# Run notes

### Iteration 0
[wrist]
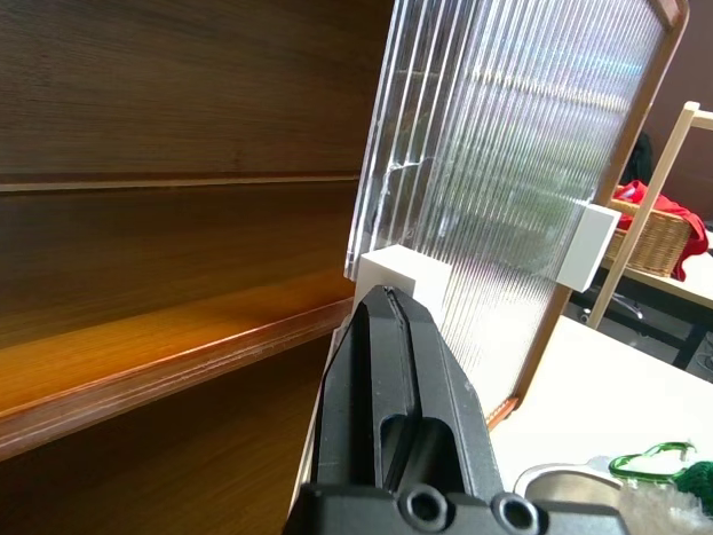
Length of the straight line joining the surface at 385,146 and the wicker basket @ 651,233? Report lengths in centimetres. About 123.1 cm, straight-line.
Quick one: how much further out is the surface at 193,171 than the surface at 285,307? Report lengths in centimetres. 11.3 cm behind.
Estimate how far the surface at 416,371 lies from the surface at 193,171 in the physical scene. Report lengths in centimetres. roughly 28.1 cm
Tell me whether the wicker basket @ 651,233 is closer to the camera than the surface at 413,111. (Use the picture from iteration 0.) No.

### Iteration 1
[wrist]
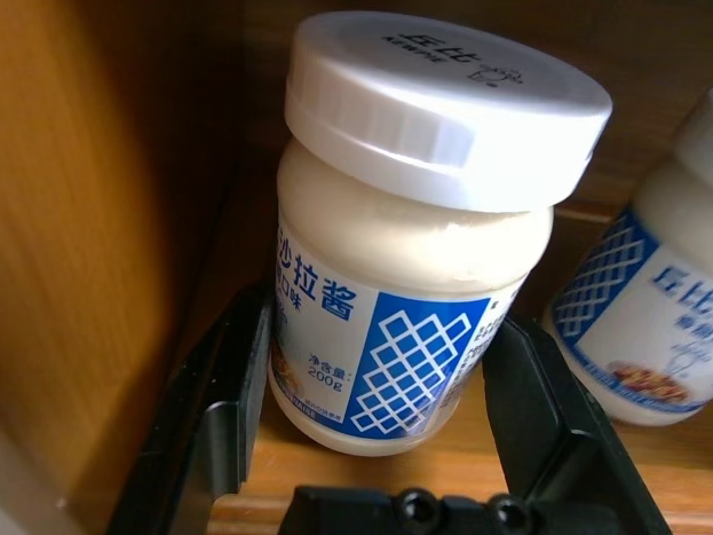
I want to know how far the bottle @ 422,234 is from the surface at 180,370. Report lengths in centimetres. approx 4.5 cm
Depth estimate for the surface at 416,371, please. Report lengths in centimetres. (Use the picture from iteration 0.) It's 7.6 cm away.
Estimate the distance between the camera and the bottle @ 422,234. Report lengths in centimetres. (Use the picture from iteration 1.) It's 6.8 cm away.
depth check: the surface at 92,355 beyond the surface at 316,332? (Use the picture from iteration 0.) No.
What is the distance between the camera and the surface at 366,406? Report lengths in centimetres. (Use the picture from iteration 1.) The depth is 9.5 cm.
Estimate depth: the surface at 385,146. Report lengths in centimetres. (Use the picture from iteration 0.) The surface at 385,146 sits about 11.7 cm away.
